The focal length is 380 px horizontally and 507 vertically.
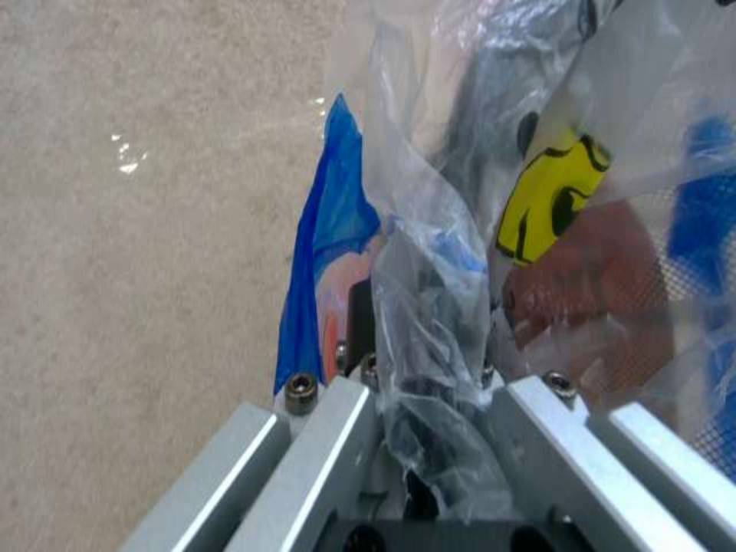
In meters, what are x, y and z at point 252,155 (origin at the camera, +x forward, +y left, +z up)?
(0.455, 0.139, 0.110)

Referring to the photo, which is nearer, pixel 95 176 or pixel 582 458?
pixel 582 458

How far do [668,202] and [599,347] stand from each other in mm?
65

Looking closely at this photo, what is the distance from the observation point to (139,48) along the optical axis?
1.456ft

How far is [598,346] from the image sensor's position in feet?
0.661

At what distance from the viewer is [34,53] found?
0.409m

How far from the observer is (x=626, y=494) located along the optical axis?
2.43 inches

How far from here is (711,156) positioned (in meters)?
0.173

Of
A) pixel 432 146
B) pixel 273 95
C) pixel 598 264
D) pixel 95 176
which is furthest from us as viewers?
pixel 273 95

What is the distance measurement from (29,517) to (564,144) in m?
0.462

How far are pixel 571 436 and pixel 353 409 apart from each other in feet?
0.145

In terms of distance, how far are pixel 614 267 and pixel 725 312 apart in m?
0.049

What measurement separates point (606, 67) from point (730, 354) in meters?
0.136

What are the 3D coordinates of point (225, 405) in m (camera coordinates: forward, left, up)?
(0.391, 0.149, -0.102)

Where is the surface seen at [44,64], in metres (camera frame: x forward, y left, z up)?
(0.409, 0.356, 0.175)

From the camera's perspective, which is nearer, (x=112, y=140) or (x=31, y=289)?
(x=31, y=289)

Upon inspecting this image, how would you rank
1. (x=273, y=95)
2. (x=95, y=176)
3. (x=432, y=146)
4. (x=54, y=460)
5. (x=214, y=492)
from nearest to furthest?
(x=214, y=492), (x=432, y=146), (x=54, y=460), (x=95, y=176), (x=273, y=95)

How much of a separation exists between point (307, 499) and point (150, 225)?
0.412 metres

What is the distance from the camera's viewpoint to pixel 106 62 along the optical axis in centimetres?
42.9

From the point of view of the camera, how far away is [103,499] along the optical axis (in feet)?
1.136

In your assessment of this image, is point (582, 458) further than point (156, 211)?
No

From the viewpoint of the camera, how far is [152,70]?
1.450ft

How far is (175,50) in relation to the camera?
45.7 cm
